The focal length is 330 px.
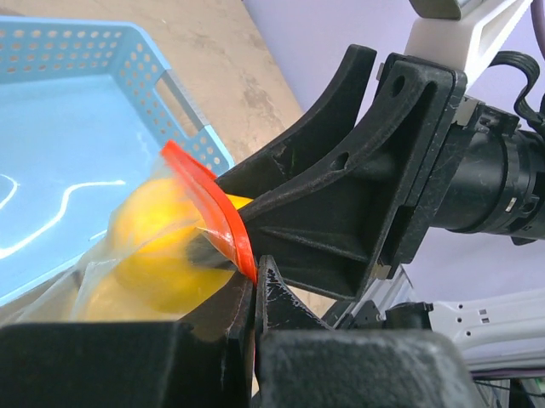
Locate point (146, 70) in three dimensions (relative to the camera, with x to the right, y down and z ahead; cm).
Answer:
(-15.9, -16.6, 40.0)

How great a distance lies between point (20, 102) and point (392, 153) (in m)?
0.383

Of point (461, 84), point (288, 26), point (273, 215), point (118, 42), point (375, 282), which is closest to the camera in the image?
point (461, 84)

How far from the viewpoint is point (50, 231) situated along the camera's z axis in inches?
12.23

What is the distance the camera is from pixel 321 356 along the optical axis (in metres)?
0.031

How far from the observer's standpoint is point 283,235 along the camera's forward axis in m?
0.145

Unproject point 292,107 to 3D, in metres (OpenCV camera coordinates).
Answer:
(0.035, -0.224, 0.746)

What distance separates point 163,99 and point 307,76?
45.2 cm

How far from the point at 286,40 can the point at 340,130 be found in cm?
71.1

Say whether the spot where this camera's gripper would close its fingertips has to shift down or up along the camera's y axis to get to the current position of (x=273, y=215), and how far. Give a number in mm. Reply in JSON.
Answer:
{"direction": "up", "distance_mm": 21}

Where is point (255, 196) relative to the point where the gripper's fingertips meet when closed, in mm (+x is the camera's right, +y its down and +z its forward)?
(-4, -31, 44)

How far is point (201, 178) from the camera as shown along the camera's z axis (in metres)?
0.152

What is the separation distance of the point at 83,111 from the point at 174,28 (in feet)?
0.899

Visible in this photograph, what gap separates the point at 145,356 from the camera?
0.031m

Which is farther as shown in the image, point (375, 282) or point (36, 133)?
point (375, 282)

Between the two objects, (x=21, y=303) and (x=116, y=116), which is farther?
(x=116, y=116)

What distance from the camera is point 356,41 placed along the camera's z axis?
701 millimetres

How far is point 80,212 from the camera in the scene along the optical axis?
33.6cm

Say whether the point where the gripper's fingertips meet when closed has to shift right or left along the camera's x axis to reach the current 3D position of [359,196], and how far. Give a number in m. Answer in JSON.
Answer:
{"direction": "right", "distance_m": 0.043}

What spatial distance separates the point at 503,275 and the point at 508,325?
1.064 ft

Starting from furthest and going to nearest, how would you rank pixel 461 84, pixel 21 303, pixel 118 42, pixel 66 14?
pixel 66 14 → pixel 118 42 → pixel 21 303 → pixel 461 84

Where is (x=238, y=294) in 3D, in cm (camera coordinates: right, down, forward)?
(-1.1, 2.6, 9.8)

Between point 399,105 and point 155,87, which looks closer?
point 399,105

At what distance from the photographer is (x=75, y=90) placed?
38.4cm

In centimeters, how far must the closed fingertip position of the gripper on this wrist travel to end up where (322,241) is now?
3.0

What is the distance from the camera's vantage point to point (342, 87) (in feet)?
0.557

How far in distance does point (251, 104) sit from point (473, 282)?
0.598 metres
